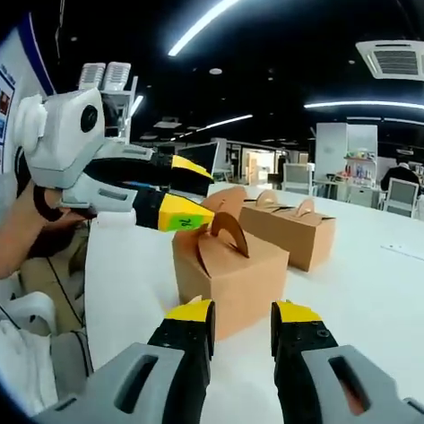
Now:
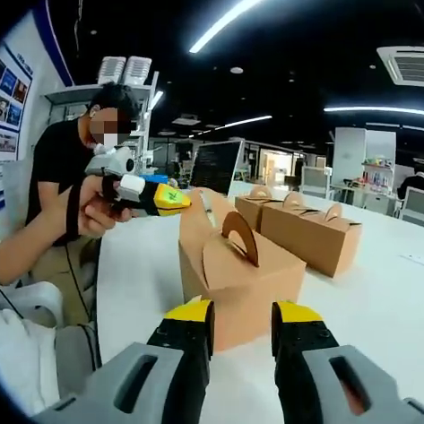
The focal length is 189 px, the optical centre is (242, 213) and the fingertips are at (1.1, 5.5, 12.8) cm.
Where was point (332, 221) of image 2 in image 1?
[304, 217]
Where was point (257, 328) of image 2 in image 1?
[245, 319]
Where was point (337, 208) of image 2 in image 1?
[309, 203]
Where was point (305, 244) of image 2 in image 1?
[279, 239]
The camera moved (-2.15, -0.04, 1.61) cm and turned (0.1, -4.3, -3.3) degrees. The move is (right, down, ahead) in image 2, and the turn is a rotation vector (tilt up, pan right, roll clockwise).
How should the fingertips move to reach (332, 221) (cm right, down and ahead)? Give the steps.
Match in image 1: (304, 217)
Lens distortion: too large to triangulate
Estimated depth ≈ 30.5 cm
Right of the camera ≈ 15.7 cm
Down from the camera ≈ 1.4 cm
Offset = (right, down, depth) - fingertips = (15.7, 1.4, 30.5) - (1.1, 5.5, 12.8) = (14.6, -4.1, 17.7) cm
Between the fingers? no
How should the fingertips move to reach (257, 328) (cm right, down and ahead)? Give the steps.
Match in image 1: (245, 319)
Lens distortion: too large to triangulate
Estimated depth ≈ 15.7 cm
Right of the camera ≈ 1.4 cm
Down from the camera ≈ 11.0 cm
Offset = (right, down, depth) - fingertips = (1.4, 11.0, 15.7) - (1.1, 5.5, 12.8) = (0.3, 5.5, 2.9) cm
Between the fingers? no
